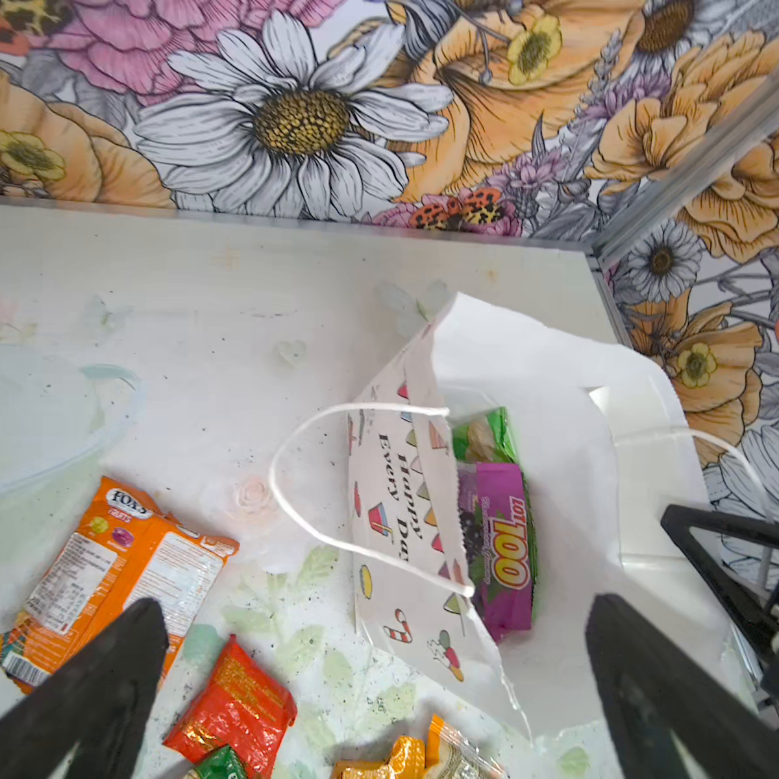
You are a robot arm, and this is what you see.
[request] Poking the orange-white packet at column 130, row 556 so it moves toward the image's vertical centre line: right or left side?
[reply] left
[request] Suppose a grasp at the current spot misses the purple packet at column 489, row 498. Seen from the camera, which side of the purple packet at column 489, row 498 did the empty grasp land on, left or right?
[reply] left
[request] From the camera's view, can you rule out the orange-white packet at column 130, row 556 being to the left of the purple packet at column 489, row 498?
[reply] no
